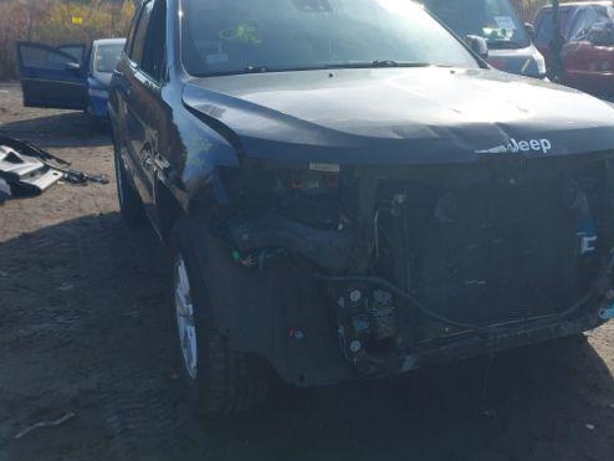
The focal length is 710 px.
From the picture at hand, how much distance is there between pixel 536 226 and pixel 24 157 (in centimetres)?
681

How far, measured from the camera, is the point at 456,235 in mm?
2884

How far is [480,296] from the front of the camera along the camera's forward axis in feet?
9.67

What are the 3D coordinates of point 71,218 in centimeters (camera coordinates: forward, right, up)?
(695, -228, 12)

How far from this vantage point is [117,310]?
4.67 m

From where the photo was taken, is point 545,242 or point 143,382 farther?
point 143,382

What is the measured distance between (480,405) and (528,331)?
22.9 inches

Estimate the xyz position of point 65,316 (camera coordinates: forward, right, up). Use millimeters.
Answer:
(4574, -1532, -542)

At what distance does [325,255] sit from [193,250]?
2.24ft

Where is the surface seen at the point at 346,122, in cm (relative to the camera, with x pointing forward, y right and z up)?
(272, 15, 42)

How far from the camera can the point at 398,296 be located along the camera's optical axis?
2738 millimetres

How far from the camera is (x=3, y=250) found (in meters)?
5.94

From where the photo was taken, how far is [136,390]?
11.8 feet

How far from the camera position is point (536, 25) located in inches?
514

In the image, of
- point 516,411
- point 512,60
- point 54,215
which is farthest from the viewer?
point 512,60

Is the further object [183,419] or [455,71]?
[455,71]

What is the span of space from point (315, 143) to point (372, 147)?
209 millimetres

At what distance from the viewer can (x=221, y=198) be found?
275 cm

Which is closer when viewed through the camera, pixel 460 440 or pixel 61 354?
pixel 460 440

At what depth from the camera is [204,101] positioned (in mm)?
3281

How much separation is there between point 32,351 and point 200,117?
6.12 ft

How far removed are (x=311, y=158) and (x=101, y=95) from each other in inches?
387

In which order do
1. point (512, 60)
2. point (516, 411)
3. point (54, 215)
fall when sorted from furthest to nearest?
1. point (512, 60)
2. point (54, 215)
3. point (516, 411)
